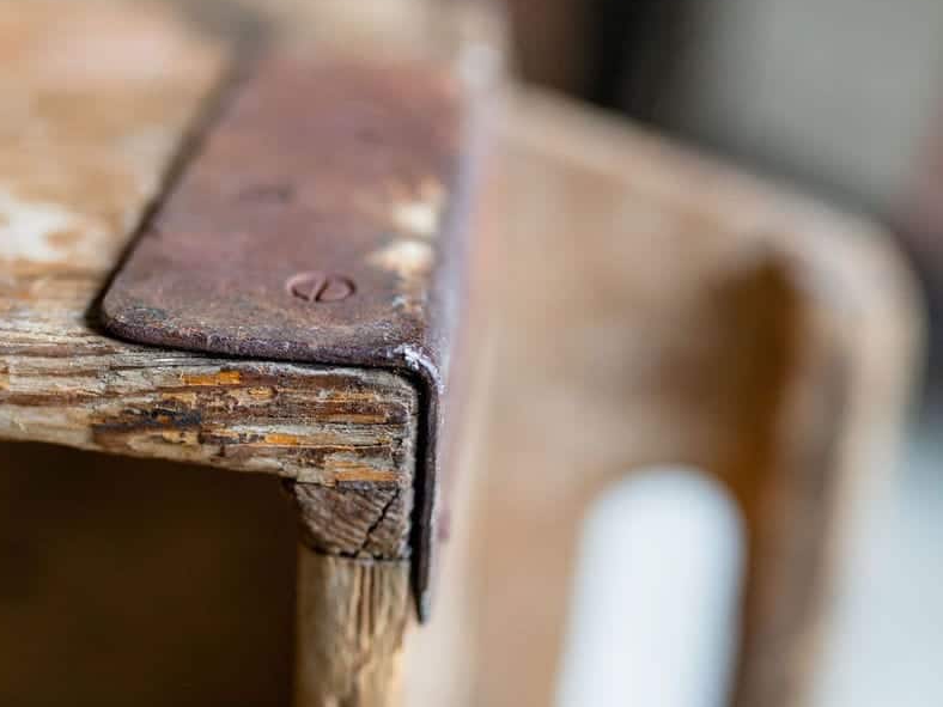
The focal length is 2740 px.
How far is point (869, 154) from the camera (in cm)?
69.0
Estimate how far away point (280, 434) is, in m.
0.294
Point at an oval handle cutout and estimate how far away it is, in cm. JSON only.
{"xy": [649, 644], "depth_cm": 71.1}
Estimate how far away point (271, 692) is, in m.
0.383
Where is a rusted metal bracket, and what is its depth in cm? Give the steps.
Location: (322, 236)
Edge pixels: (317, 56), (421, 614)
Span in the image = √((421 − 317)² + (614 − 56)²) = 568 px
Physical span ≈ 6.5 cm
Depth = focal length × physical span ÷ span in the image = 2740 × 6.5 ÷ 568 = 31.4 cm
